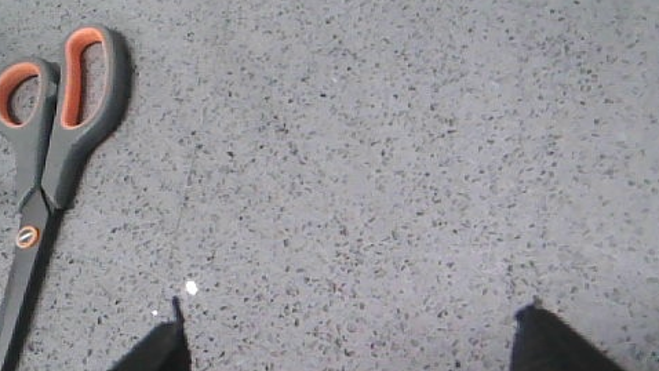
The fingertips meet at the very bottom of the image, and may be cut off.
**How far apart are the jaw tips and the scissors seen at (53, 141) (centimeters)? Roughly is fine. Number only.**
26

